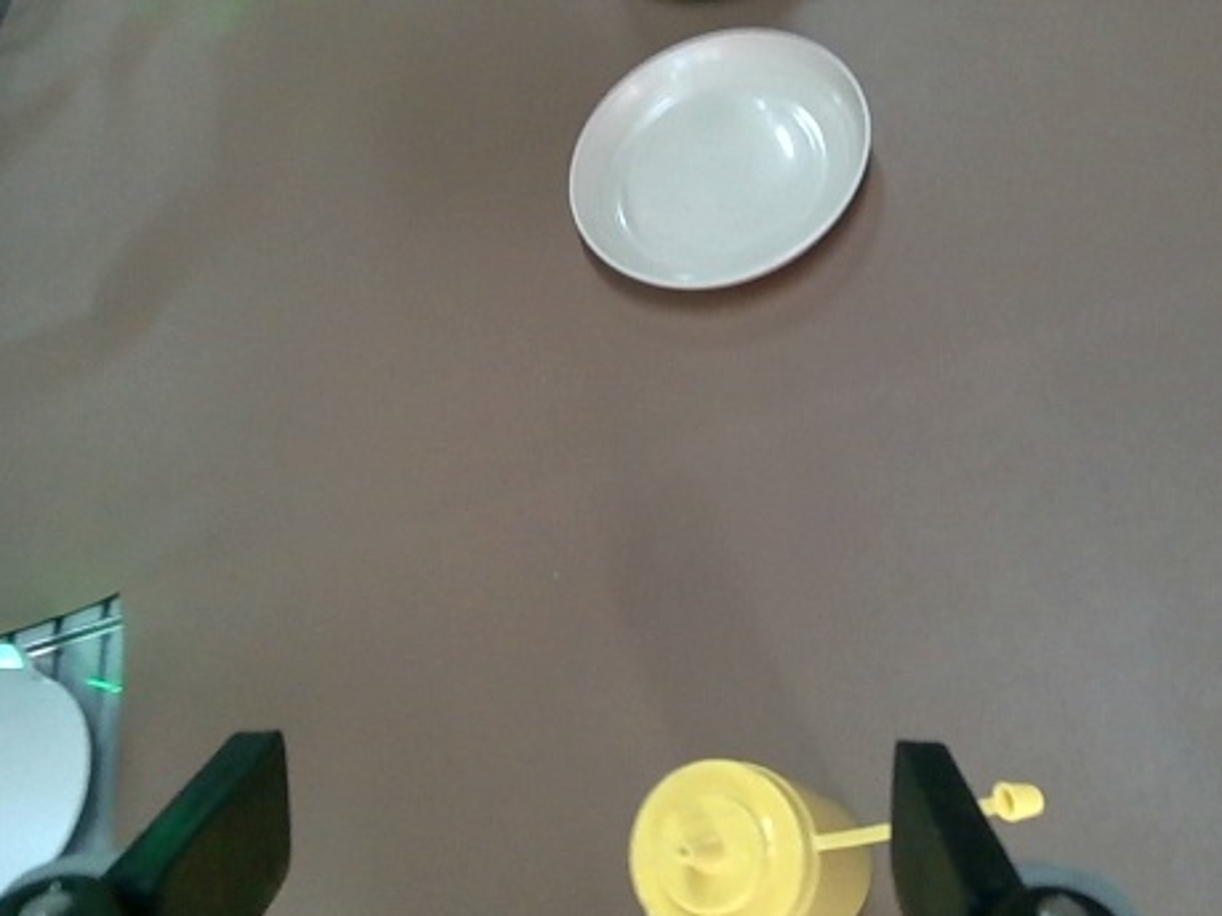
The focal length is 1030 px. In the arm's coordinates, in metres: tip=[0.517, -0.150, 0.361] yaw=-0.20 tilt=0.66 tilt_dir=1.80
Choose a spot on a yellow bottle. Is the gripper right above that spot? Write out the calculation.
Yellow bottle: pixel (741, 856)
Going straight down, the gripper lands at: (821, 837)
Gap right in the picture ≈ -0.025 m
Gap up in the picture ≈ -0.005 m
Picture right, in the arm's axes = (cos(yaw), sin(yaw)) = (cos(-0.20), sin(-0.20)) = (0.980, -0.199)
Picture up, in the arm's axes = (-sin(yaw), cos(yaw)) = (0.199, 0.980)
Move = gap right · picture right + gap up · picture up = -0.025 · (0.980, -0.199) + (-0.005) · (0.199, 0.980) = (-0.025, 0.000) m
New position = tip + move = (0.517, -0.150) + (-0.025, 0.000) = (0.492, -0.150) m
Length of the move = √((-0.025)² + 0.000²) = 0.025 m
Lined up (within 0.02 m)? 0.025 ≥ 0.02, so no
